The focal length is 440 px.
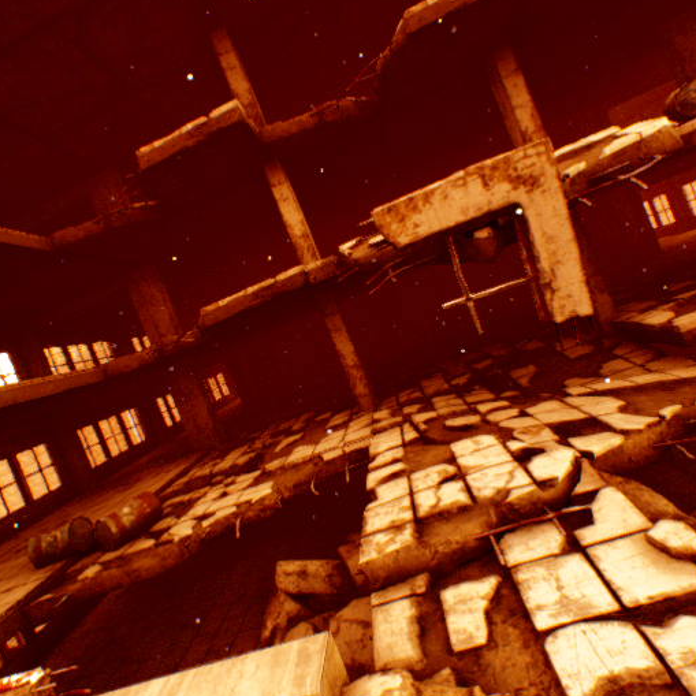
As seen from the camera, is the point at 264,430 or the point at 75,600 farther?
the point at 264,430

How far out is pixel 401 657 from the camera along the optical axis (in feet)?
10.2

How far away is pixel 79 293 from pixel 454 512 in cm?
1257

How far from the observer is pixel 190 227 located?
36.3 feet

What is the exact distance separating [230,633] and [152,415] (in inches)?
456

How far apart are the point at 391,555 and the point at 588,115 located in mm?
17551

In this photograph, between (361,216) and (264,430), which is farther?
(361,216)

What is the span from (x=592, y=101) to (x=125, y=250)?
1567 cm

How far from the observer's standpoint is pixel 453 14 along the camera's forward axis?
22.8 ft

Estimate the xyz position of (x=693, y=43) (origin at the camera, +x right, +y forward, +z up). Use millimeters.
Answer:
(8141, 10946, 7233)

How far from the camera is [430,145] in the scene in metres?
12.6

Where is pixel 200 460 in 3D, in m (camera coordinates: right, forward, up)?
(-4.06, 11.71, -3.06)

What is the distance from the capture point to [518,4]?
749 cm

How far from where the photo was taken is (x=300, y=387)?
1752cm

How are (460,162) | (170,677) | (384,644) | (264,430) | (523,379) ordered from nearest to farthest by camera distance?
1. (170,677)
2. (384,644)
3. (523,379)
4. (264,430)
5. (460,162)

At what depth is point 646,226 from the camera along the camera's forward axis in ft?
52.7

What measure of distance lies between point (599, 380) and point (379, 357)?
32.8 feet

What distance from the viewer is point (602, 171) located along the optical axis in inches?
213

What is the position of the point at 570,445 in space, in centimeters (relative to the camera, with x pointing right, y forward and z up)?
(236, 490, -104)

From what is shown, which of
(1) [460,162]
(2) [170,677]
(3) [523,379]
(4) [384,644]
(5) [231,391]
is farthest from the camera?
(5) [231,391]

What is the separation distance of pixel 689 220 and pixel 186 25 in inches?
855

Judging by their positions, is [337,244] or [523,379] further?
[337,244]

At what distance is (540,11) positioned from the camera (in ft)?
26.0
